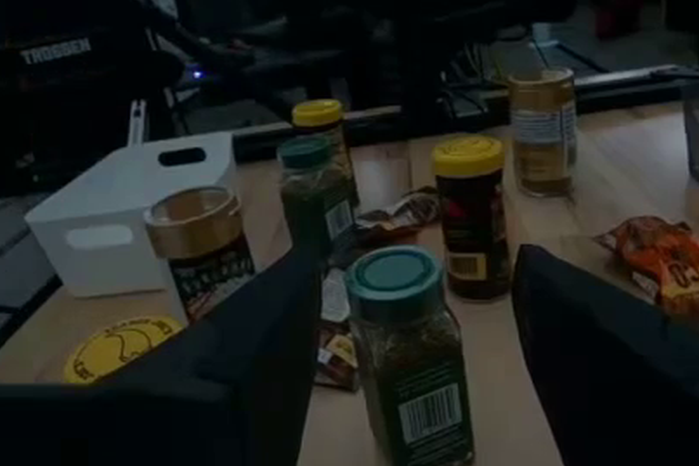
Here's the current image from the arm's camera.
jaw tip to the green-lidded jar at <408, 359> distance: 5.5in.
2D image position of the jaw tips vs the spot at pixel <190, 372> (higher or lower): Higher.
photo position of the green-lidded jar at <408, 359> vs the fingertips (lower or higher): Lower.
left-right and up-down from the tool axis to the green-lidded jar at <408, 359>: Right 0.2in, down 3.9in.
